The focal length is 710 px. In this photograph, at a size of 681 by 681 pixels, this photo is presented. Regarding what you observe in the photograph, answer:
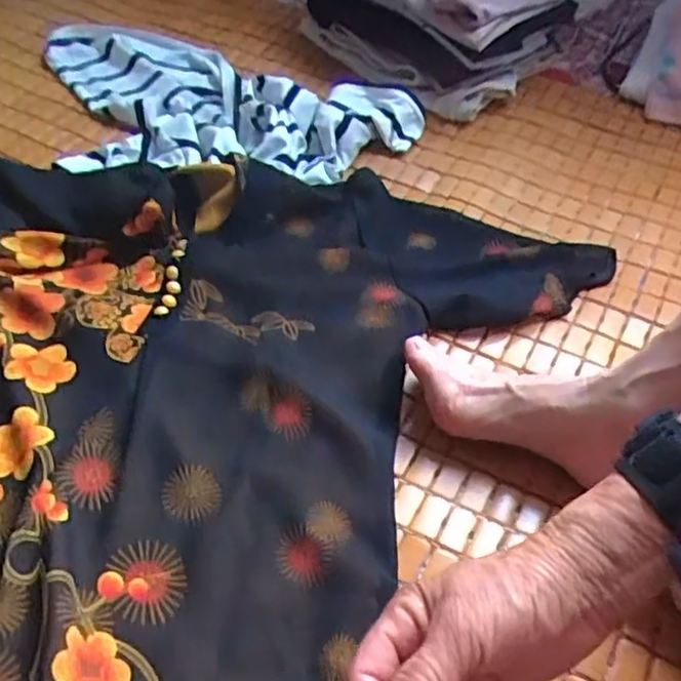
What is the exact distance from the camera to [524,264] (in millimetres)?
638

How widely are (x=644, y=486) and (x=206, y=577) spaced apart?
0.267 m

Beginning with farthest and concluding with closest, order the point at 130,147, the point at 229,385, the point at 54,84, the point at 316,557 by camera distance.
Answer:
1. the point at 54,84
2. the point at 130,147
3. the point at 229,385
4. the point at 316,557

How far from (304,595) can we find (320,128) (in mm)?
492

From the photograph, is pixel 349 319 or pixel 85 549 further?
pixel 349 319

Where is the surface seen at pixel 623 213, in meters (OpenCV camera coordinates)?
(0.284, -0.127, 0.712)

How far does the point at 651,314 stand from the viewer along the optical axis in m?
0.615

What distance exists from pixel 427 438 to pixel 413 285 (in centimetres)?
14.3

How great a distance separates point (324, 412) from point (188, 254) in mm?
216

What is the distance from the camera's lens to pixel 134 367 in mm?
551

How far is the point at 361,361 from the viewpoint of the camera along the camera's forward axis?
1.773ft

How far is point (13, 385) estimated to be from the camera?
1.762ft

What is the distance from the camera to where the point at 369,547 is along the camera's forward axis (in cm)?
44.0

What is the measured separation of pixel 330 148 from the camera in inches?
28.80

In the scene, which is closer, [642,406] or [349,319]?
[642,406]

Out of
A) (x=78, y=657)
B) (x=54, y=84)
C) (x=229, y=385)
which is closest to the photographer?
(x=78, y=657)

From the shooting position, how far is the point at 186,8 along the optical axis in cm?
93.7

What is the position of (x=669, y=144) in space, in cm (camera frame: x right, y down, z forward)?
(36.8, -22.0, 79.3)

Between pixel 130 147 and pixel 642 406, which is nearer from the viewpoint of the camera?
pixel 642 406

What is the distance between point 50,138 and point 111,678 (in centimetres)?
58.9

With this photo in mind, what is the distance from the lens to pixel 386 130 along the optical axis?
2.501 ft

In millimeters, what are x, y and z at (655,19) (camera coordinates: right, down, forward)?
(390, -397, 876)

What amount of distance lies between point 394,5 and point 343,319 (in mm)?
487
